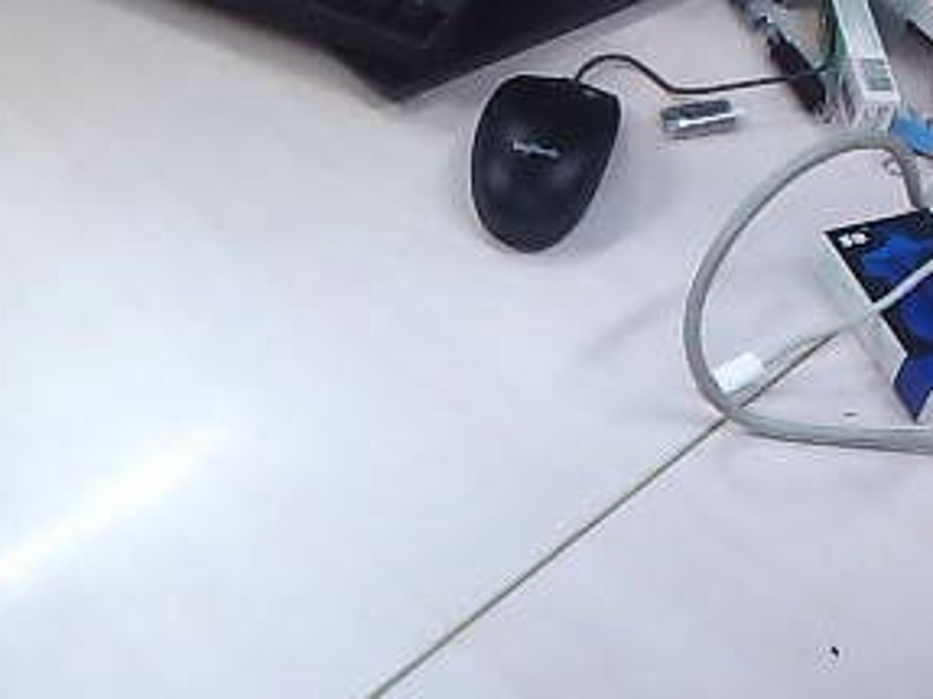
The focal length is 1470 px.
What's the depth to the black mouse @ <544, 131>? 65.3 centimeters
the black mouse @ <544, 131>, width 5.6 centimeters
